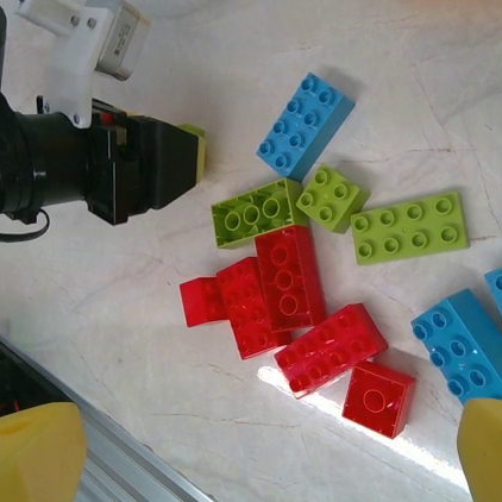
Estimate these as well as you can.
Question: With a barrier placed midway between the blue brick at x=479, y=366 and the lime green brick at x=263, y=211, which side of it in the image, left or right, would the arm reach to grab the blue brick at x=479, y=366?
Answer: Right

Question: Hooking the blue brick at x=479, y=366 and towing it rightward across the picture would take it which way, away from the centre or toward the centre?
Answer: Away from the centre

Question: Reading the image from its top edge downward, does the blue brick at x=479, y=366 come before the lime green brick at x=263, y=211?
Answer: No

